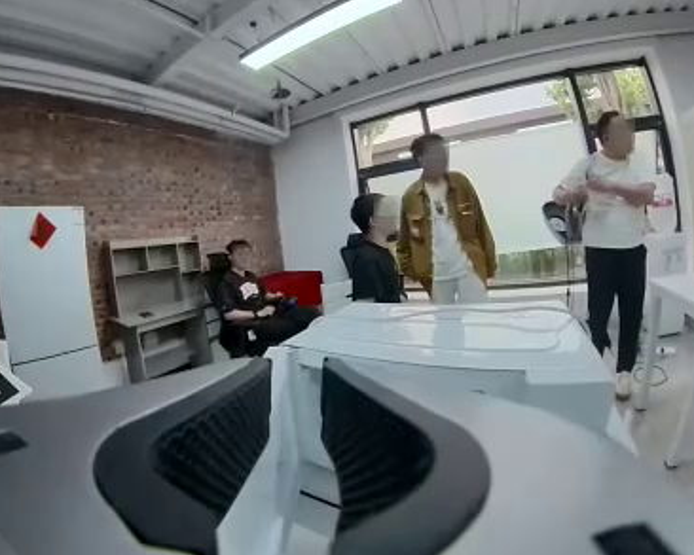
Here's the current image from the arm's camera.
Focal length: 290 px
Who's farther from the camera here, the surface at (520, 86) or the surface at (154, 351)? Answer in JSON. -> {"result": "surface at (520, 86)"}
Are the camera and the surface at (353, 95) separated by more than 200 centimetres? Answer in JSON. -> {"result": true}
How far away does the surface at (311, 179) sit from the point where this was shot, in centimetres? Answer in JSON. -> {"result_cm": 362}
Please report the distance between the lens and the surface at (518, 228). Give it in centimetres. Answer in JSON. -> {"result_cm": 306}
